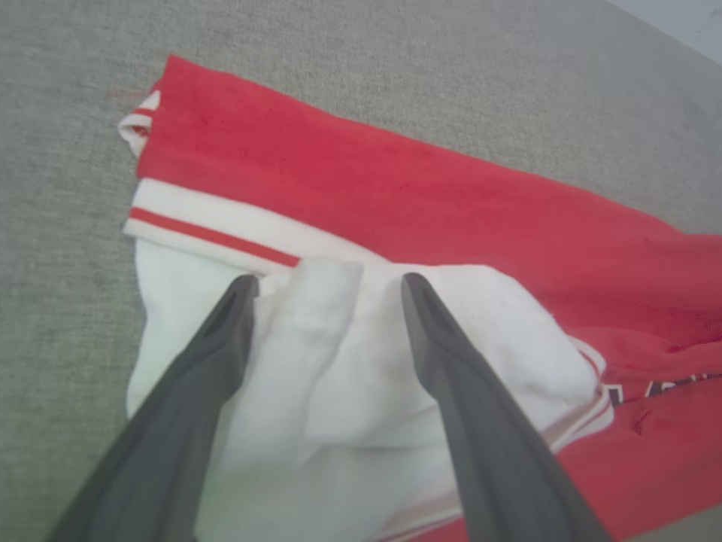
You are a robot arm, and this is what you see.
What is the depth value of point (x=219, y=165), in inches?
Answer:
5.1 inches.
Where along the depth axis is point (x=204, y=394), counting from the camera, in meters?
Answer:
0.068 meters.
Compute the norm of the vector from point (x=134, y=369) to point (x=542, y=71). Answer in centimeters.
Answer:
27.1 centimeters.
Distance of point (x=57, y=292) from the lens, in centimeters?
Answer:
10.0 centimeters.
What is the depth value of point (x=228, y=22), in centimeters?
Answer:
15.3 centimeters.
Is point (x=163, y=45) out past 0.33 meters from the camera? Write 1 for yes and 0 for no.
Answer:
0
